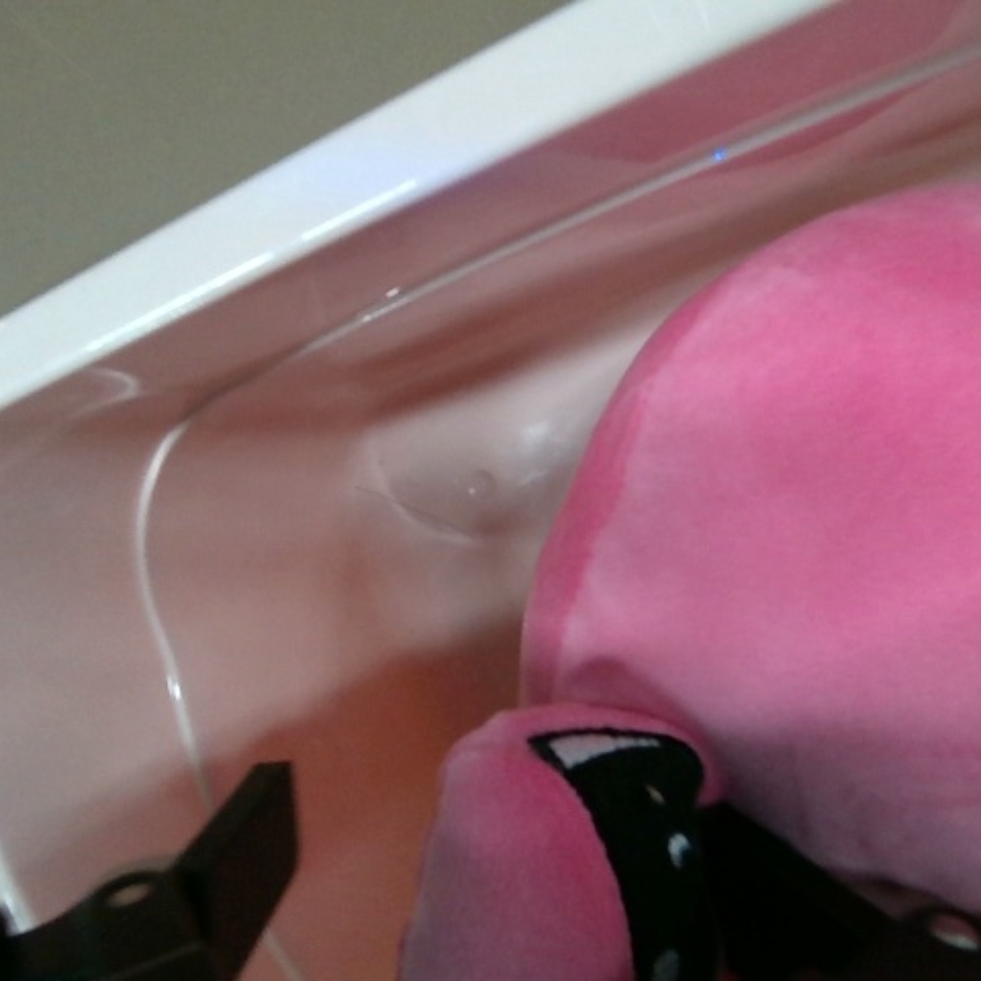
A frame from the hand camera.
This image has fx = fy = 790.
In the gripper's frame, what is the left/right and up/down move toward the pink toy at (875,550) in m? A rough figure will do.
right 0.06 m and up 0.06 m

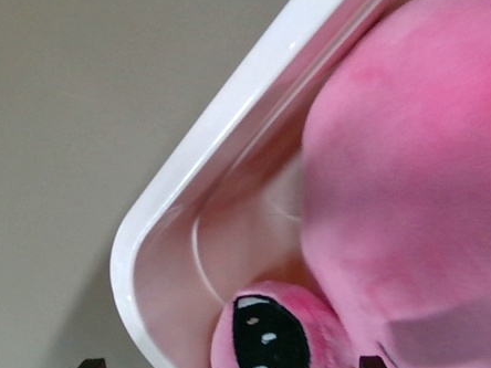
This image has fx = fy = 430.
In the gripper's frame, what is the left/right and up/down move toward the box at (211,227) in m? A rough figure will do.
left 0.02 m and up 0.04 m

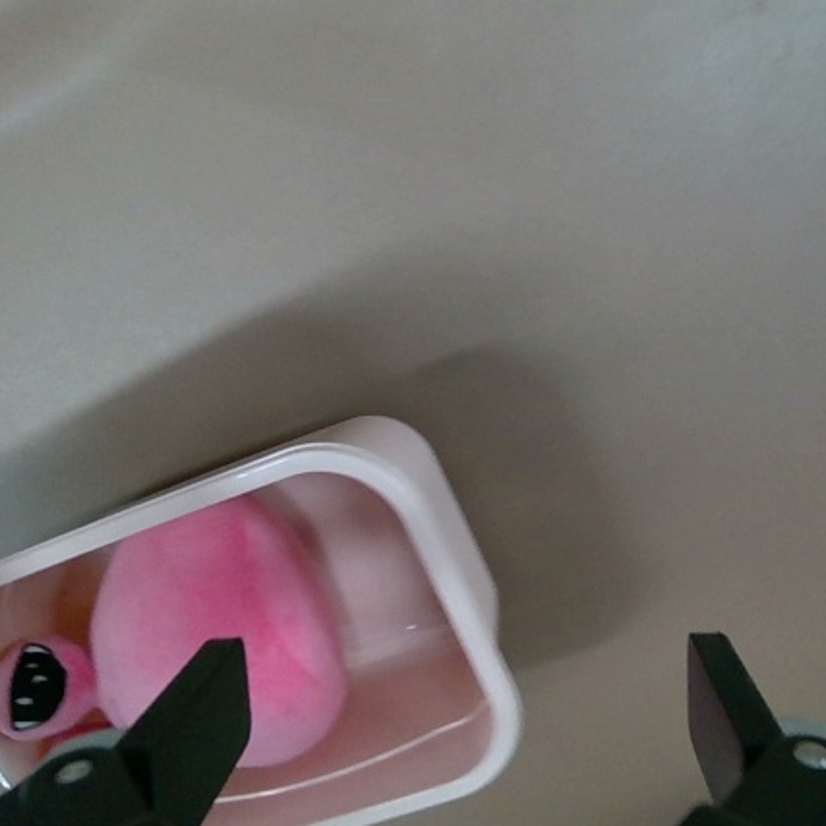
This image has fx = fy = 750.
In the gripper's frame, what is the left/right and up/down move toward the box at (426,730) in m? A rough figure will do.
left 0.05 m and down 0.21 m

